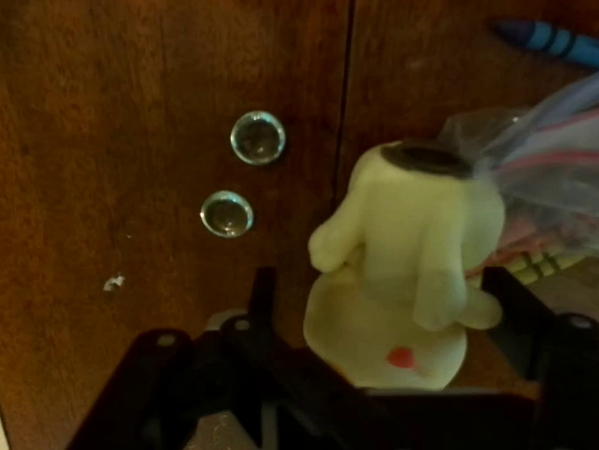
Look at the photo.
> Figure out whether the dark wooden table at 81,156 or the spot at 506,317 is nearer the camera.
The spot at 506,317.
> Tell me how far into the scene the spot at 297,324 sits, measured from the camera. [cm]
20.8 cm.
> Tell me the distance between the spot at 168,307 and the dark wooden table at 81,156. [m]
0.074 m.
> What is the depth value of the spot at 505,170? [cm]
11.6 cm.
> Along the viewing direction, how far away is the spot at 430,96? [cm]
15.9 cm.
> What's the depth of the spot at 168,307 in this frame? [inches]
8.0 in.
